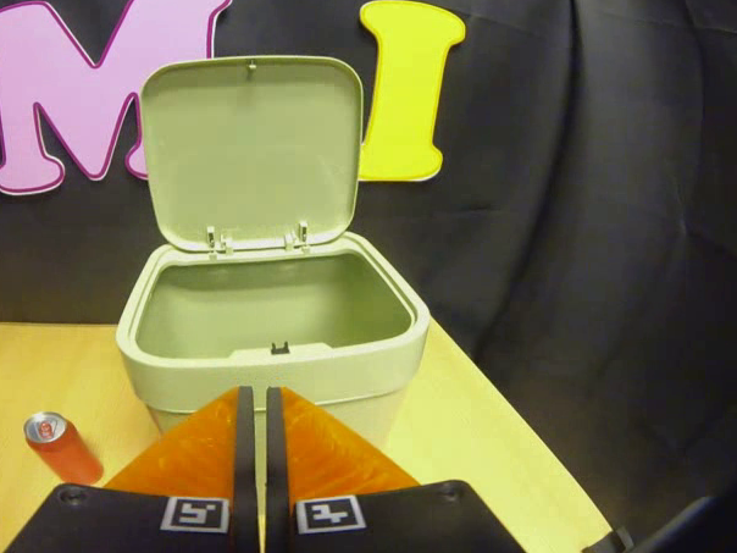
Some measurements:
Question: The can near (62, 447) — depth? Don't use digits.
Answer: Eleven inches.

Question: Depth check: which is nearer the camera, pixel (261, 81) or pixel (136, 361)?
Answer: Pixel (136, 361).

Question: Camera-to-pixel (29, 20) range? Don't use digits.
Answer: Nine inches.

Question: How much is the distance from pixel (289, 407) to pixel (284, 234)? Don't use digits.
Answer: Ten inches.

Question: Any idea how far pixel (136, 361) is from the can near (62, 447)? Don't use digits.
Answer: Ten inches.

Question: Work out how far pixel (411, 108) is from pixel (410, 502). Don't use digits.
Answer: Twenty-one inches.

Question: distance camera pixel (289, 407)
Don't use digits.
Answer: Five inches.

